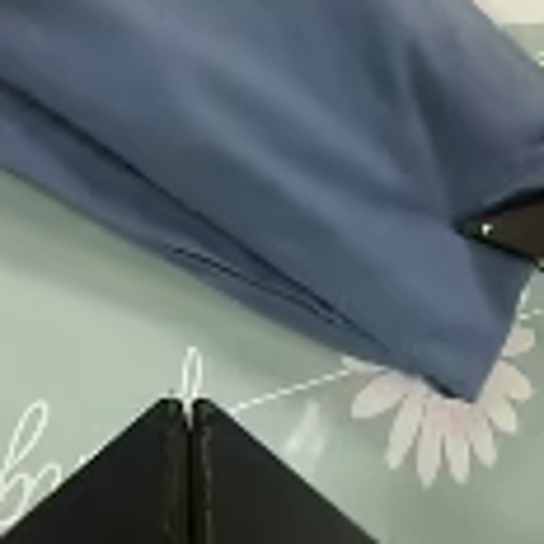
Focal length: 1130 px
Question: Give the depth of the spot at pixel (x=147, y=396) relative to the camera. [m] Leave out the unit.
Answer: 0.39

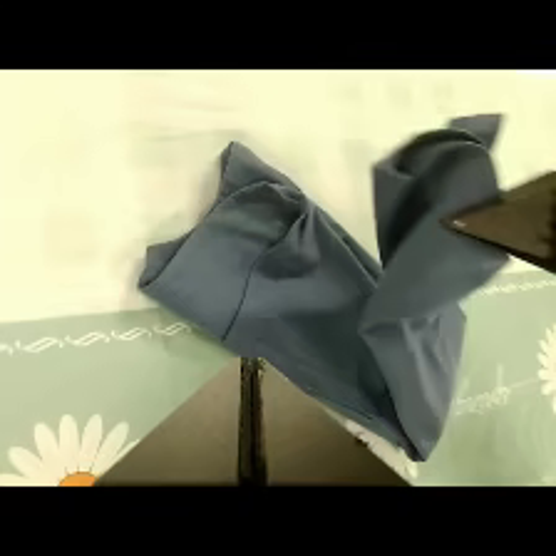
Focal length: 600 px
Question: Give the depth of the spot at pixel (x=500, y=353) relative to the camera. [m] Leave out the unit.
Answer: 0.68

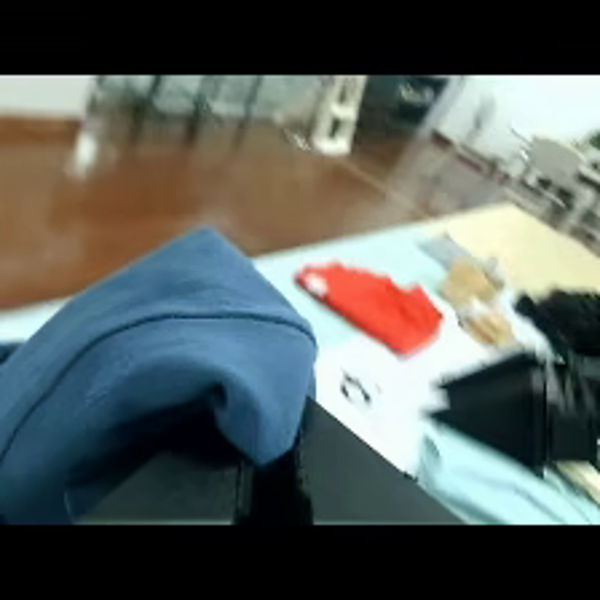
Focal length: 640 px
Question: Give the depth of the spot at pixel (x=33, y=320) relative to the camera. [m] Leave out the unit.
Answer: 0.85

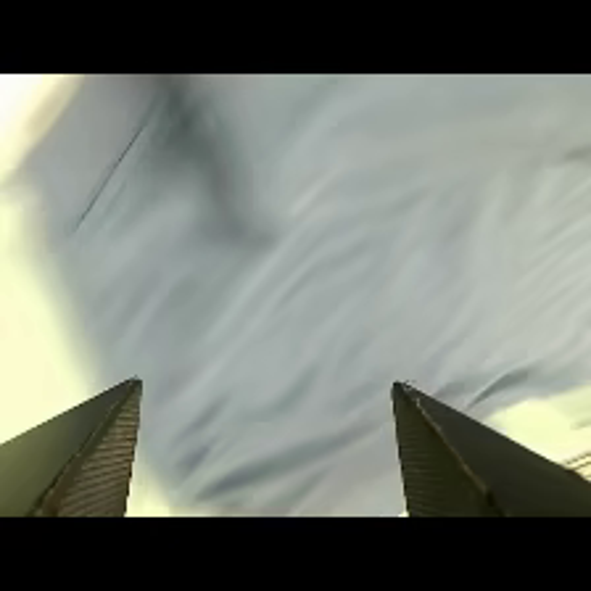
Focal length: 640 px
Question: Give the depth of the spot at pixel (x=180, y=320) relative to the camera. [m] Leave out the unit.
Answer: 0.25

